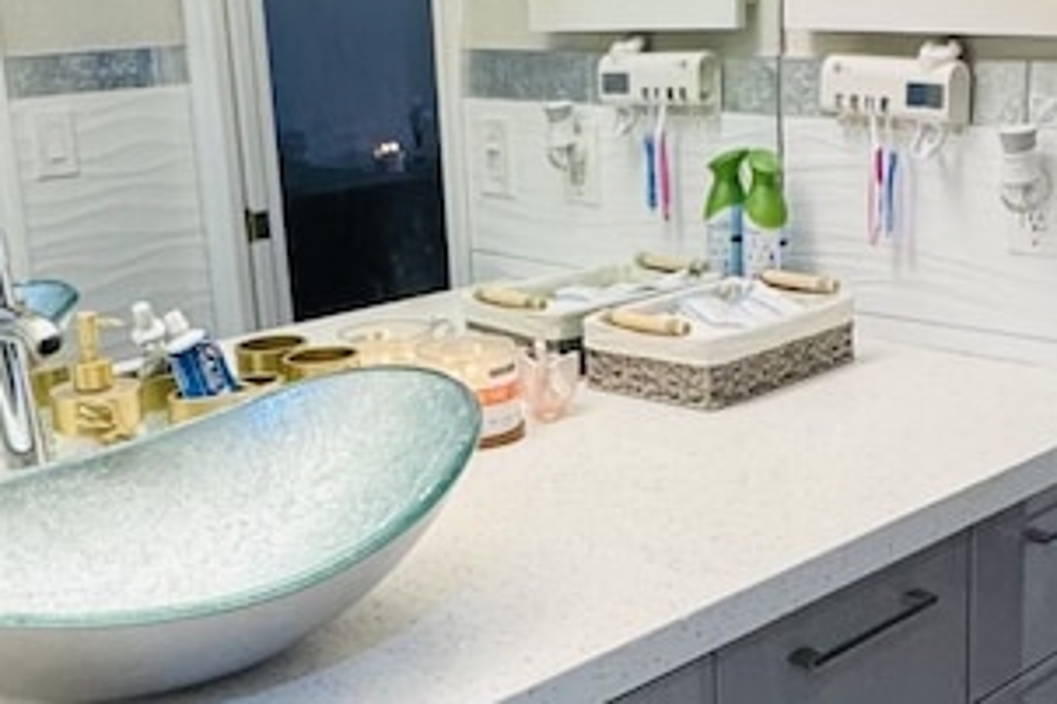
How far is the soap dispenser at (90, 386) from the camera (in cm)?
148.0
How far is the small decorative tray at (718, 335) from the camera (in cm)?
182.0
